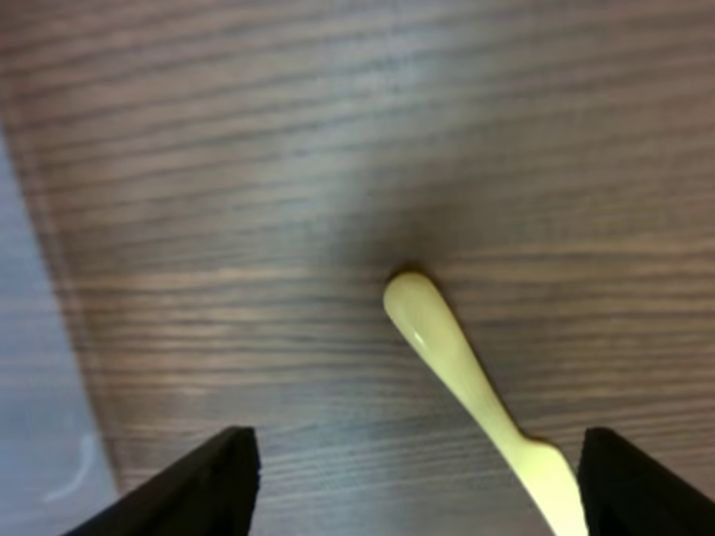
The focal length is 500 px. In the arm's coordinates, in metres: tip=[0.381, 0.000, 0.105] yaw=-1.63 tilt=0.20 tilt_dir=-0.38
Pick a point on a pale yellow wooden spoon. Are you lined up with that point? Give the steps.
Pale yellow wooden spoon: at (417, 307)
Spot straight below the gripper: (394, 291)
Error right in the image ≈ 0.009 m
Error up in the image ≈ -0.006 m
Image right, in the arm's axes = (cos(yaw), sin(yaw)) = (cos(-1.63), sin(-1.63)) = (-0.059, -0.998)
Image up, in the arm's axes = (-sin(yaw), cos(yaw)) = (0.998, -0.059)
Move = error right × image right + error up × image up = 0.009 × (-0.059, -0.998) + (-0.006) × (0.998, -0.059) = (-0.007, -0.009) m
Target = tip + move = (0.381, 0.000) + (-0.007, -0.009) = (0.374, -0.009) m
Length of the move = √((-0.007)² + (-0.009)²) = 0.011 m
Lined up (within 0.02 m)? 0.011 < 0.02, so yes
